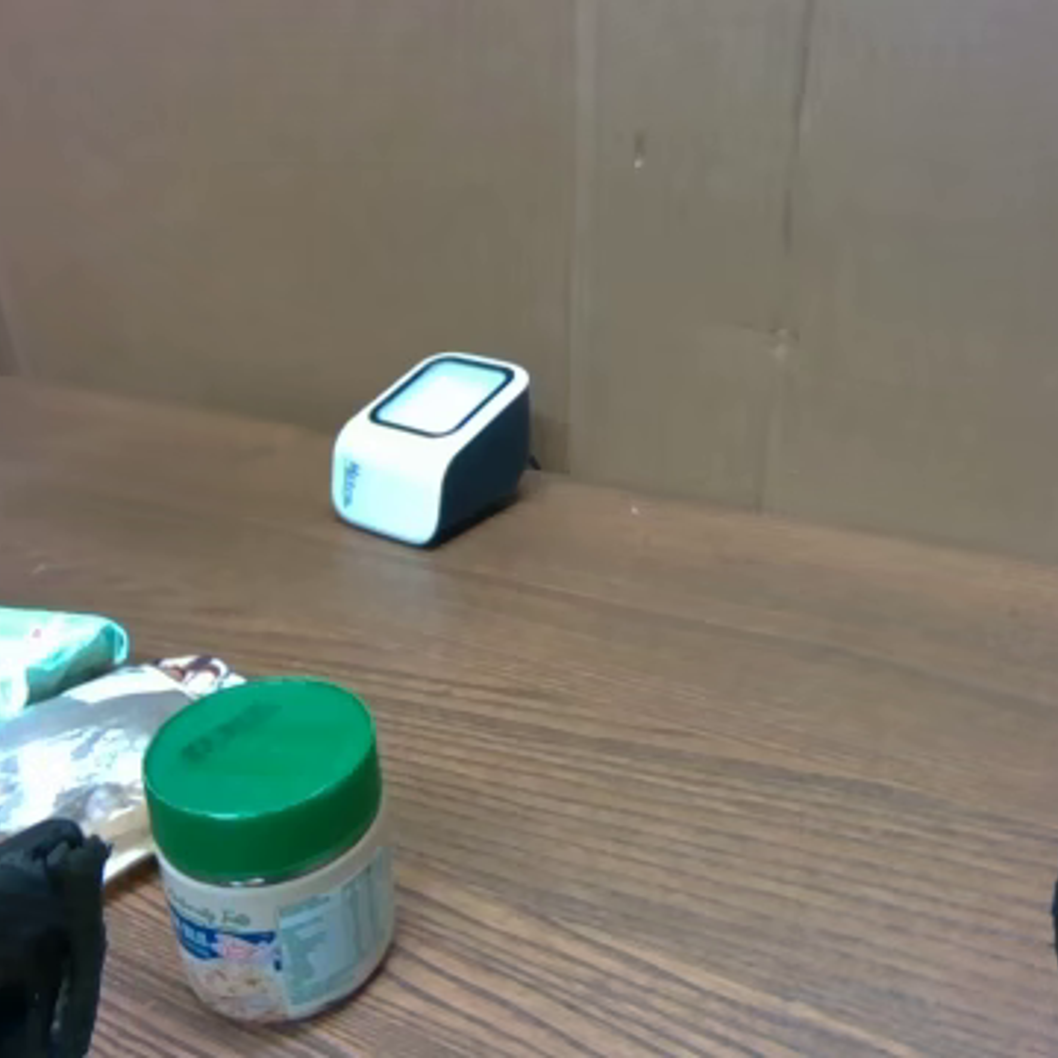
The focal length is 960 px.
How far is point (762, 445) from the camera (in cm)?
63.5
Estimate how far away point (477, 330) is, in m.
0.698
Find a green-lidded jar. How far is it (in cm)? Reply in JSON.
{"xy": [263, 768], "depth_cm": 26.9}
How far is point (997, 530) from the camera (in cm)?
59.1
